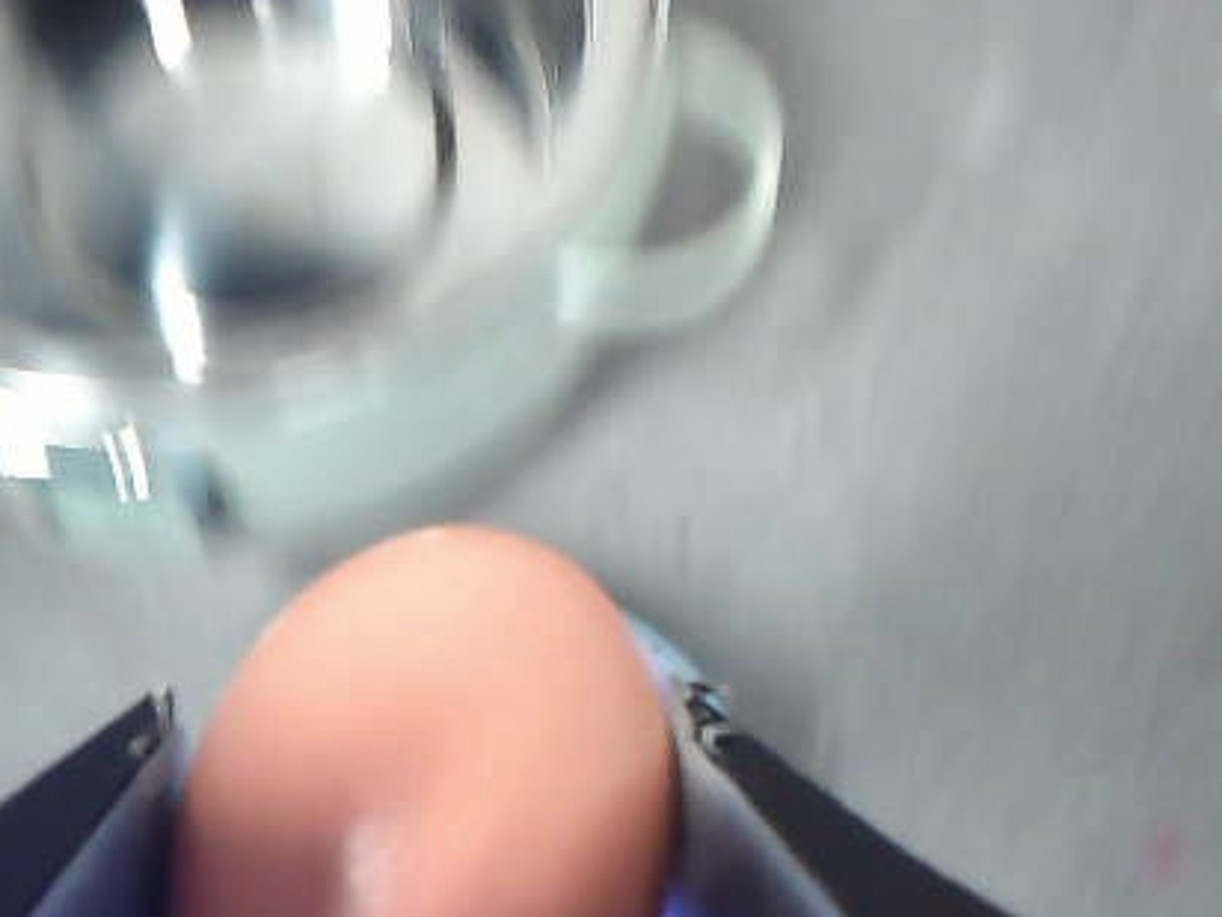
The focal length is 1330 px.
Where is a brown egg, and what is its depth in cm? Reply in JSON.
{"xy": [428, 811], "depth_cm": 9.6}
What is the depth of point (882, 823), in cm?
38.9
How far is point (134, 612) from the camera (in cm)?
41.5
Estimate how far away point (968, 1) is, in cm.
46.2
